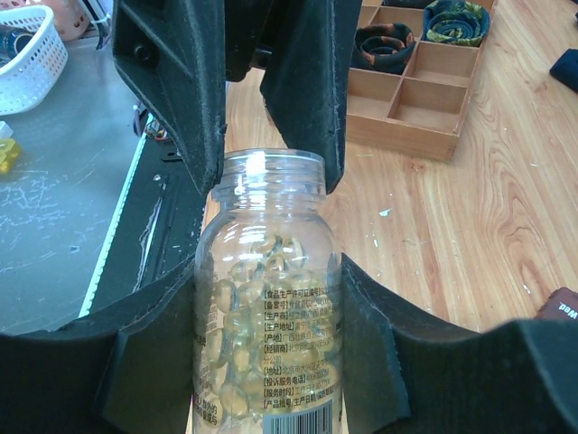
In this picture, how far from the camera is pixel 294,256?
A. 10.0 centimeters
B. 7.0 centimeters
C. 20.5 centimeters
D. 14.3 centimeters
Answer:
A. 10.0 centimeters
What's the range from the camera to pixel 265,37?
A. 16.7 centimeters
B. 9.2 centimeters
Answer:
A. 16.7 centimeters
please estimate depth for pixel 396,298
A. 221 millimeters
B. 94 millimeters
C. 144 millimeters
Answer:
B. 94 millimeters
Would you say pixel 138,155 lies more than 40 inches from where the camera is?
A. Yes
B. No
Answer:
B. No
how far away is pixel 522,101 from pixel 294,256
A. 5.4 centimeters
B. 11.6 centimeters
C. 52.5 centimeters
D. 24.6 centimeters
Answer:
C. 52.5 centimeters
